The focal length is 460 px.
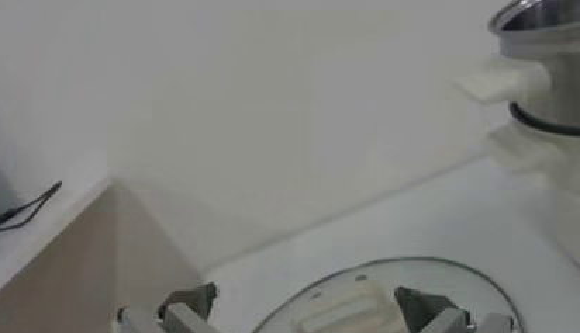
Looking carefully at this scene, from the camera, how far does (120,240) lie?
719 mm

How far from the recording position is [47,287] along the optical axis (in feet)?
2.413

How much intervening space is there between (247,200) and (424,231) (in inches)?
10.48

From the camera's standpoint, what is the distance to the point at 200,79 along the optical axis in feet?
2.104

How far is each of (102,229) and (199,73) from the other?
28.7cm

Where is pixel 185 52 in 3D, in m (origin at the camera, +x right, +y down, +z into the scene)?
(-0.142, -0.154, 0.631)

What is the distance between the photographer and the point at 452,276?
46.0 cm

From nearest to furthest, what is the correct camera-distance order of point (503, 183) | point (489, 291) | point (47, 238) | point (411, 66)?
1. point (489, 291)
2. point (47, 238)
3. point (503, 183)
4. point (411, 66)

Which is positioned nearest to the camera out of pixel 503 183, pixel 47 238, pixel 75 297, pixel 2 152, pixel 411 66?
pixel 47 238

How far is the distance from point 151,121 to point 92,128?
0.287ft

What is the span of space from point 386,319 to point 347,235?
0.243 meters

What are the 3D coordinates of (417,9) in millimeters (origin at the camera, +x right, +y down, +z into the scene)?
(165, -204, 605)

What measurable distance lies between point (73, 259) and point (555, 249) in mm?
662

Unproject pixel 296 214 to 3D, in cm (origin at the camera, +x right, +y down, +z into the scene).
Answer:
(0.9, 7.3, 69.9)

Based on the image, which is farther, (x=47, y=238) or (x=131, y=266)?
(x=131, y=266)

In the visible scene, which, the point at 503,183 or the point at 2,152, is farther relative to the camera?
the point at 2,152

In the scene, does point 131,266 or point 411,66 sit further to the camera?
point 131,266

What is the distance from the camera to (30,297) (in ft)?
2.431

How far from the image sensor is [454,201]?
58.7 cm

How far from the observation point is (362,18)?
611 mm

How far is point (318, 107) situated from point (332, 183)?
0.375 ft

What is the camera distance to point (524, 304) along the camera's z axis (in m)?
0.389

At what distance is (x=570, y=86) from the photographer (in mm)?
292
